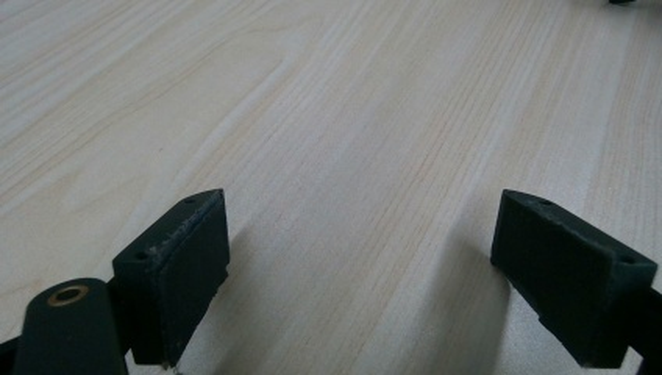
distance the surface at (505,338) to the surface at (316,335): 5.2 cm
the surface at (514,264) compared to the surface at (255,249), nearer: The surface at (514,264)
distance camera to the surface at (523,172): 11.8 cm
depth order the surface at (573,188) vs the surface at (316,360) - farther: The surface at (573,188)
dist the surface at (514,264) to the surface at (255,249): 7.2 cm
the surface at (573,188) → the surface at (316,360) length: 10.2 cm
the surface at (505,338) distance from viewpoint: 9.3 cm
